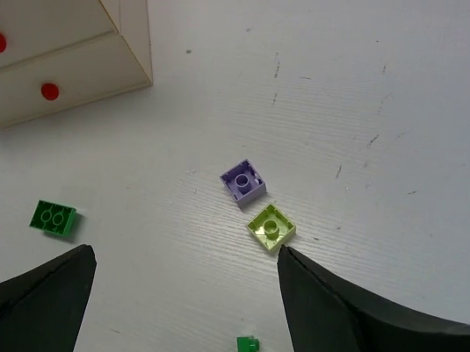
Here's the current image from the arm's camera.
[request] Gripper's trailing side when heading for the green lego near (53, 219), camera view: right or left?
[reply] right
[request] From the camera's view, which way should the gripper move to reach the green lego near (53, 219): right or left?
[reply] left
